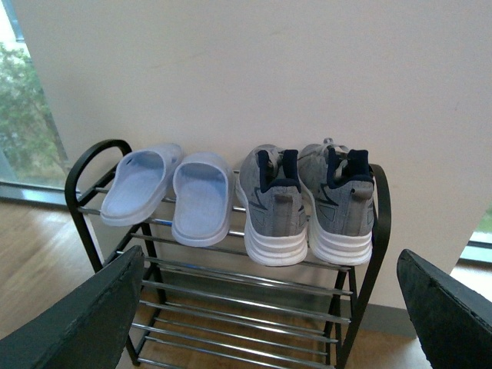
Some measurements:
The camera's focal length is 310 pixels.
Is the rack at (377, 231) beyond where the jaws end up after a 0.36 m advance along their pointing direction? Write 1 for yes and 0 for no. 0
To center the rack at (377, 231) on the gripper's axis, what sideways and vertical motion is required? Go 0.140 m right and 0.146 m down.
